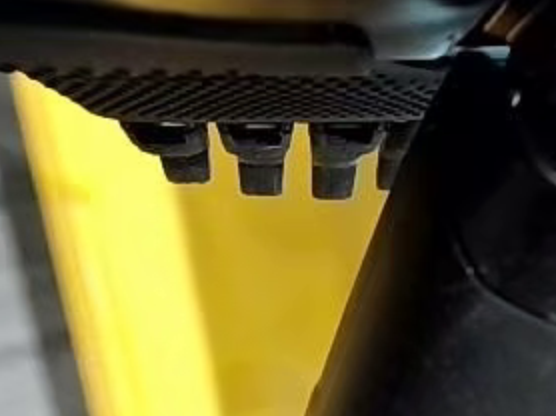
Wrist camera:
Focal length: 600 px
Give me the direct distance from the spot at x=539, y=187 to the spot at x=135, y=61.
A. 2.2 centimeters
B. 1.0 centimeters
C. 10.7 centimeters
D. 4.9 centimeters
D
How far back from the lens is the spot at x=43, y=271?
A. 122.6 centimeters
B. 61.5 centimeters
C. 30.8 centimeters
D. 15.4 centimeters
B
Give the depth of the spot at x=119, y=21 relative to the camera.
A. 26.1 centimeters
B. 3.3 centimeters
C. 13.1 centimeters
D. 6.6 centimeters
D
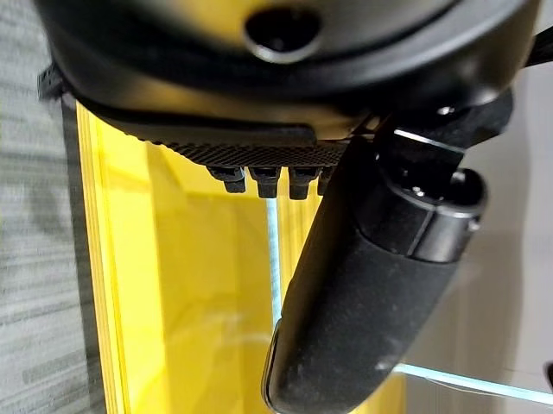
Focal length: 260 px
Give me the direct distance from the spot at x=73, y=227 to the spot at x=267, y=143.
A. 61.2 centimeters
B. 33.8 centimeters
A
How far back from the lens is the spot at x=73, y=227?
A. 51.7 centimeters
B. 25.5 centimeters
A
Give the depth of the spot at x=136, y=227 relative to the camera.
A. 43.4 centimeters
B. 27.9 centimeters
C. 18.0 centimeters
A
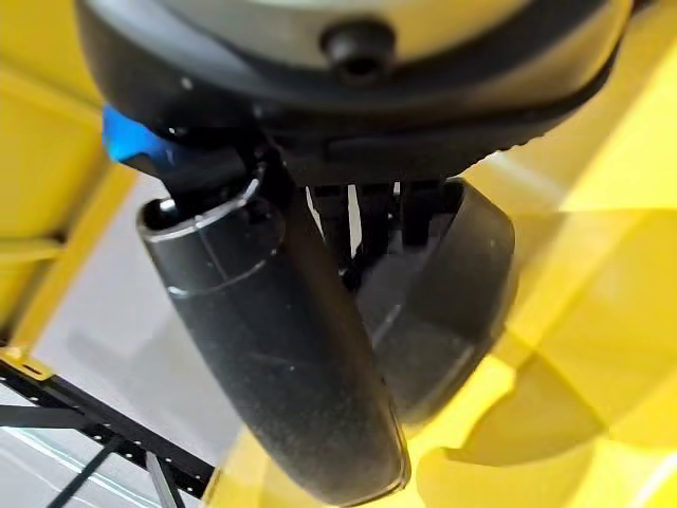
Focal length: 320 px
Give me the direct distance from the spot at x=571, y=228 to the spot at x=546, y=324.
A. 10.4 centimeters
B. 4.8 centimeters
B
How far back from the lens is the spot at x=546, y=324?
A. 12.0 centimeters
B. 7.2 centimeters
A
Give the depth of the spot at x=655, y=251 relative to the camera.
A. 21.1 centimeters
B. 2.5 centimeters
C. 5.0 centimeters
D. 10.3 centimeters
D
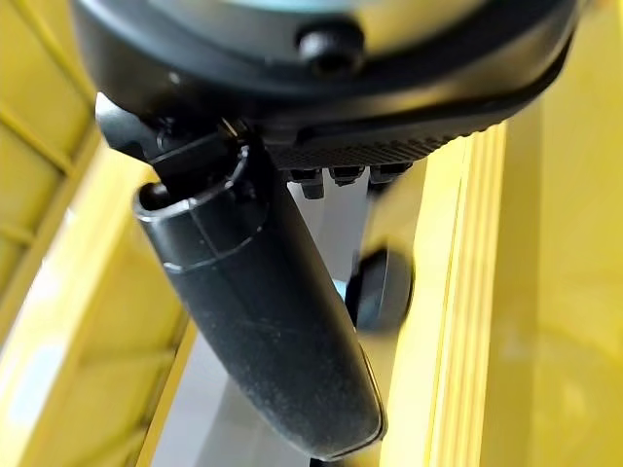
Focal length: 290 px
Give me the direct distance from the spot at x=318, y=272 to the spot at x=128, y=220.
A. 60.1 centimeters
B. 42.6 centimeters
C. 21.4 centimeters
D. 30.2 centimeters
D
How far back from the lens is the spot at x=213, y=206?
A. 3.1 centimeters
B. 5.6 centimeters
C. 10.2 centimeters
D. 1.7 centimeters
B
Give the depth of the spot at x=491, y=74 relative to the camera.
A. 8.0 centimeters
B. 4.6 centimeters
B
